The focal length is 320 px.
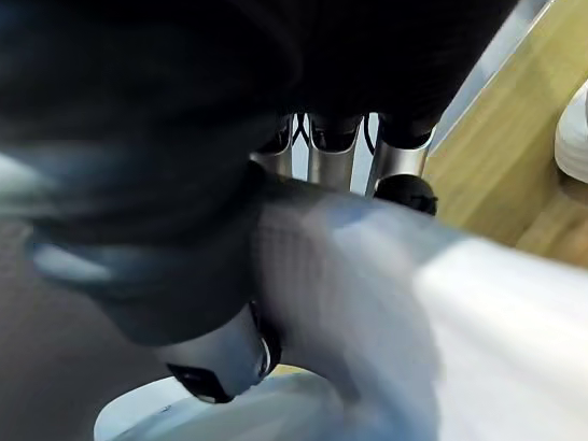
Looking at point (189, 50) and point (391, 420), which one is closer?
point (189, 50)

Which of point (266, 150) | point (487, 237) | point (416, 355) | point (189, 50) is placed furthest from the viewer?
point (487, 237)

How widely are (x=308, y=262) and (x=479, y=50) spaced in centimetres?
5.4

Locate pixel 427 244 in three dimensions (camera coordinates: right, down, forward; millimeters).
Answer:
(26, 5, 62)

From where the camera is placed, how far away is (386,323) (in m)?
0.06

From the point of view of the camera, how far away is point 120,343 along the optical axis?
0.205 ft

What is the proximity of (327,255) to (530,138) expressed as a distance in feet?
0.56

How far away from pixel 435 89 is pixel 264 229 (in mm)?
49

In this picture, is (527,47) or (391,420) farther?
(527,47)

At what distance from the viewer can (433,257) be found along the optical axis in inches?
2.38

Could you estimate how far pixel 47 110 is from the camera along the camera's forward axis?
0.04m

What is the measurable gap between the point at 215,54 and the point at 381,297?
0.05 meters

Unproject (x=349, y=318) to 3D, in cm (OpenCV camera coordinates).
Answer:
(1.2, 2.2, 6.9)

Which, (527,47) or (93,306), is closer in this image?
(93,306)

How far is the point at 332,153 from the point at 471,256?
71 millimetres

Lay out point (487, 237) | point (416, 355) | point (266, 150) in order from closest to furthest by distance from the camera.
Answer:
point (416, 355), point (266, 150), point (487, 237)

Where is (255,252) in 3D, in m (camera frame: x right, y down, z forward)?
(-0.008, 0.007, 0.068)

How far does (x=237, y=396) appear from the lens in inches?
2.94

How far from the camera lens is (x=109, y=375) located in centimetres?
7.1

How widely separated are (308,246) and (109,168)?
0.04 meters

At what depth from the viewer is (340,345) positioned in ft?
0.24

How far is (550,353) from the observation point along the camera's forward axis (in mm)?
48

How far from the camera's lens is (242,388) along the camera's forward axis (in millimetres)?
74
